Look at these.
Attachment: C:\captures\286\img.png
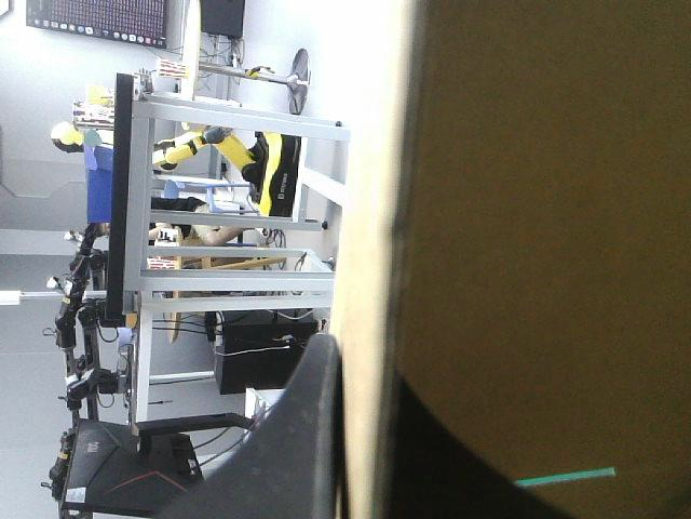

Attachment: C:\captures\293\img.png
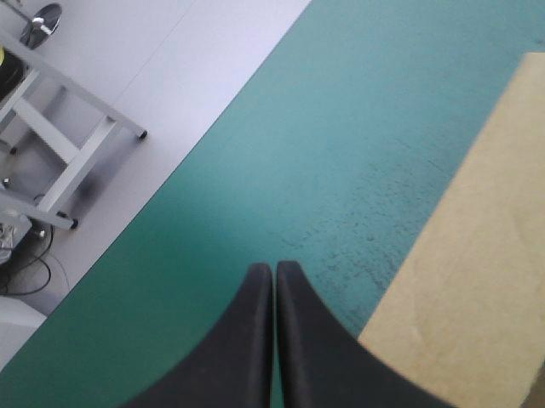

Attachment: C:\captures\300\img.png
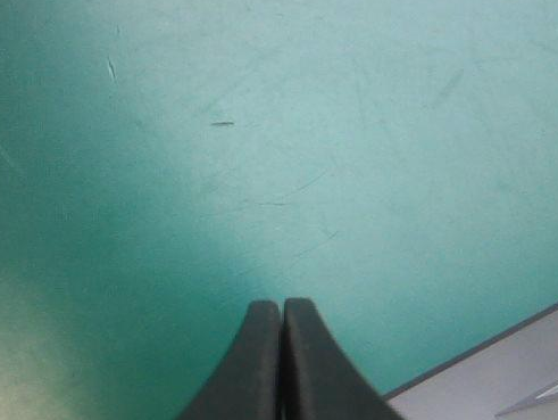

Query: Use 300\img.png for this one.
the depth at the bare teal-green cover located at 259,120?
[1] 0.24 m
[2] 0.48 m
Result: [1]
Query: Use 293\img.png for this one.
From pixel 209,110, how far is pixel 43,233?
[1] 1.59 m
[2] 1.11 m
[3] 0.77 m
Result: [2]
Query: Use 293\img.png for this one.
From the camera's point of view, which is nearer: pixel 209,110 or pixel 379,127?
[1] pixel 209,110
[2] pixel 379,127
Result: [2]
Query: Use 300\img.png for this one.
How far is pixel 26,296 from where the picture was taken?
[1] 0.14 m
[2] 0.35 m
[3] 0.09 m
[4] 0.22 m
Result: [4]
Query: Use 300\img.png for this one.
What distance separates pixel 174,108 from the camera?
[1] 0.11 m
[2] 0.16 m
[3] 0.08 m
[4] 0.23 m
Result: [4]
